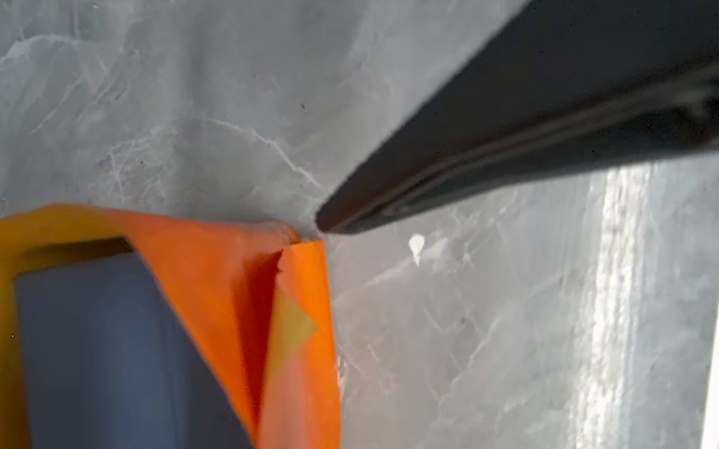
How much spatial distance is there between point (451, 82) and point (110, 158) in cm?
25.0

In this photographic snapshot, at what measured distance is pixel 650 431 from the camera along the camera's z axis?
0.274m

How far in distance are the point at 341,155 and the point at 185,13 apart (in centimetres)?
11.6

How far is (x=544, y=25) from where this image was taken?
0.077m

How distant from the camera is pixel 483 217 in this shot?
0.893 ft

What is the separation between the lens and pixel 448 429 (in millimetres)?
277

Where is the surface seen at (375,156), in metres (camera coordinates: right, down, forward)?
(0.002, -0.012, 0.099)

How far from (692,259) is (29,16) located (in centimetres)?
36.3

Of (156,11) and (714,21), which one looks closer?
(714,21)

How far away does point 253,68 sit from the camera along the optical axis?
10.79 inches

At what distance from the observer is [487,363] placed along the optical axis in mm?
275

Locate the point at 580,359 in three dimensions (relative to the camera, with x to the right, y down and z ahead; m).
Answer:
(0.093, 0.056, 0.273)

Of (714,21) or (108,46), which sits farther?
(108,46)

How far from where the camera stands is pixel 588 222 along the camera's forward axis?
0.889 ft

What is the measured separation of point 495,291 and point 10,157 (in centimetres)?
28.6

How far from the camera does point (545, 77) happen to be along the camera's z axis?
78mm

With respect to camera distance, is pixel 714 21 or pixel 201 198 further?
pixel 201 198

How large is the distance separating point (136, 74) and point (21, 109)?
0.272 ft

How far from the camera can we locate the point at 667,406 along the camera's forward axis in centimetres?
27.3

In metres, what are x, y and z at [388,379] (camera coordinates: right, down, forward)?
(0.011, 0.072, 0.277)

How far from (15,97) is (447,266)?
0.269 meters
